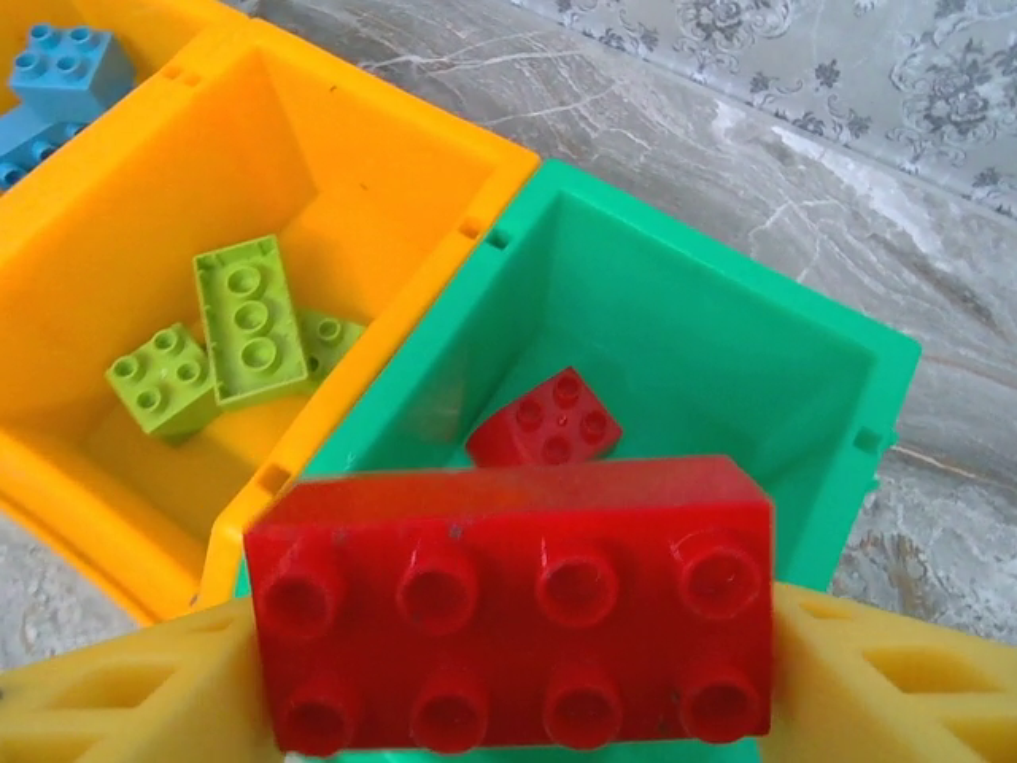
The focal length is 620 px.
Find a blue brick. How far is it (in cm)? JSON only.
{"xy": [72, 72], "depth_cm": 23.7}
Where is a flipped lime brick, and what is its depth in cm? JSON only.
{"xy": [329, 337], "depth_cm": 23.7}
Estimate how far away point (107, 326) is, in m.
0.216
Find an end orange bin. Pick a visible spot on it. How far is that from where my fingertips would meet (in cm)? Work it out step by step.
Where the fingertips would meet: pixel (517, 617), depth ~ 9.3 cm
End orange bin: pixel (256, 135), depth ~ 23.1 cm
Ahead = object depth - fingertip depth = 23.1 - 9.3 = 13.8 cm
Right of the fingertips ~ -9.6 cm
Down from the fingertips ~ -12.8 cm
Total distance = sqrt(ahead**2 + right**2 + down**2) = sqrt(13.8**2 + (-9.6)**2 + (-12.8)**2) = 21.1 cm
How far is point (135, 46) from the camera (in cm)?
25.8
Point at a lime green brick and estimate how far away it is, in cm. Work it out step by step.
Position in the image: (251, 329)
Edges: (205, 333), (295, 313)
Apparent size = sqrt((295 - 205)**2 + (333 - 313)**2) = 92 px
Physical size ~ 3.2 cm
Depth = focal length * physical size / apparent size = 620 * 3.2 / 92 = 21.6 cm
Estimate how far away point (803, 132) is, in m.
0.302
